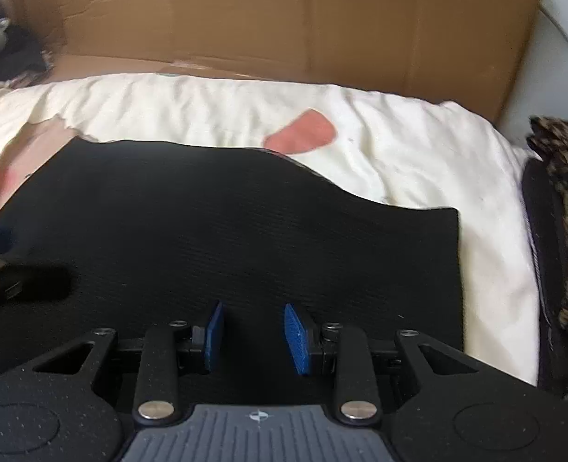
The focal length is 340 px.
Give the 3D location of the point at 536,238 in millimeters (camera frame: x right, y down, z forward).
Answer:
(193, 6, 211)

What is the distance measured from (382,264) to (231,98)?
251 mm

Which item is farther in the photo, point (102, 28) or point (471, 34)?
point (102, 28)

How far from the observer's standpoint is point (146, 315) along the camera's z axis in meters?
0.159

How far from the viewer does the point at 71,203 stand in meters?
0.202

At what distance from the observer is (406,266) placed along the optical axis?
0.190m

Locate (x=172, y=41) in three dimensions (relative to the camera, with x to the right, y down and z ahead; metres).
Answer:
(-0.156, -0.273, 0.422)

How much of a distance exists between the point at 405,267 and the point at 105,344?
0.163m

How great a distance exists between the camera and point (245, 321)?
0.518 feet

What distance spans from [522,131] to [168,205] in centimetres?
37.0

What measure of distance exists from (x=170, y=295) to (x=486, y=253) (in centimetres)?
21.0

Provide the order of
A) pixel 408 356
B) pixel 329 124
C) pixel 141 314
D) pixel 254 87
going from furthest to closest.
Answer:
pixel 254 87
pixel 329 124
pixel 141 314
pixel 408 356

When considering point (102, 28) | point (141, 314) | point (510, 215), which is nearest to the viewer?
point (141, 314)

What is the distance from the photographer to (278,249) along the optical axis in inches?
7.16

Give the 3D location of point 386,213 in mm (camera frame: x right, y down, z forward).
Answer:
(67, -12, 219)

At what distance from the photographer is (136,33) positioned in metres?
0.436

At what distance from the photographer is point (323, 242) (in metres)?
0.189

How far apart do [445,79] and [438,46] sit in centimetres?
3.9

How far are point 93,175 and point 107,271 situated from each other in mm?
85

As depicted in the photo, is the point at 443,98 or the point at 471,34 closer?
the point at 471,34

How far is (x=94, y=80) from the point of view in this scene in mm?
378

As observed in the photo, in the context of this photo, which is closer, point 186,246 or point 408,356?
point 408,356

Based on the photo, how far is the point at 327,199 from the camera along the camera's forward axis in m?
0.213
